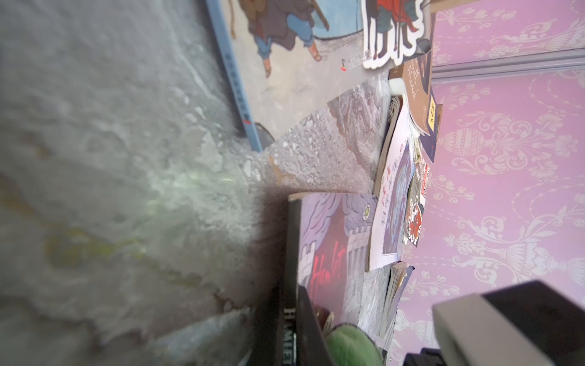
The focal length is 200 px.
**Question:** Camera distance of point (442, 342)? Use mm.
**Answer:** 89mm.

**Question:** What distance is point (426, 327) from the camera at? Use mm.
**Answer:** About 631mm from the camera.

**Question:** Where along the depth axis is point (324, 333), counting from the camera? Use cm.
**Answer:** I'd say 14.8cm.

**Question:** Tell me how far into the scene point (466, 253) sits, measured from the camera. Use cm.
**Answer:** I'd estimate 59.8cm.

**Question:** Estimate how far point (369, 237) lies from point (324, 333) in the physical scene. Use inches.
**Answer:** Approximately 4.2in.

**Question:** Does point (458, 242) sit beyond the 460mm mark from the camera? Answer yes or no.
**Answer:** yes

